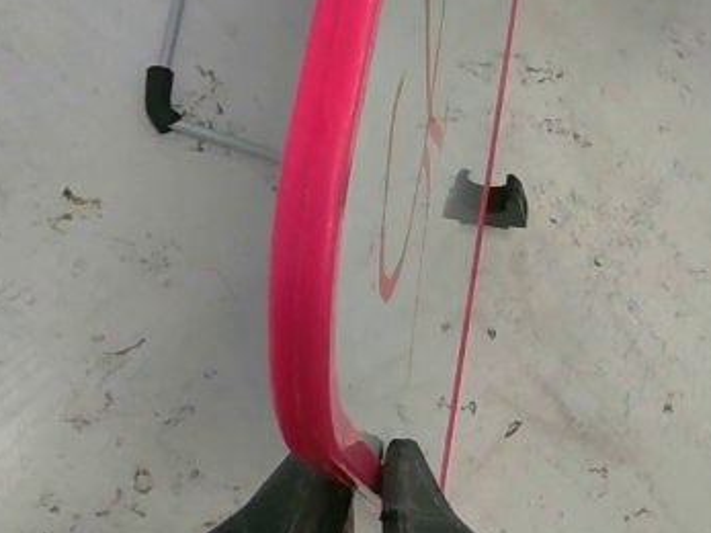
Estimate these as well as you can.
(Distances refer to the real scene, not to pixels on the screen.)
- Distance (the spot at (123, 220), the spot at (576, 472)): 23.1 cm
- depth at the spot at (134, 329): 33.6 cm
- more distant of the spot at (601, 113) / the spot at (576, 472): the spot at (601, 113)
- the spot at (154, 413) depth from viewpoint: 33.0 cm
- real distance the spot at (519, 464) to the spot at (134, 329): 17.9 cm
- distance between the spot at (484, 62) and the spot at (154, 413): 23.4 cm
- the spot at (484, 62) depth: 44.1 cm
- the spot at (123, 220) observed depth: 34.5 cm
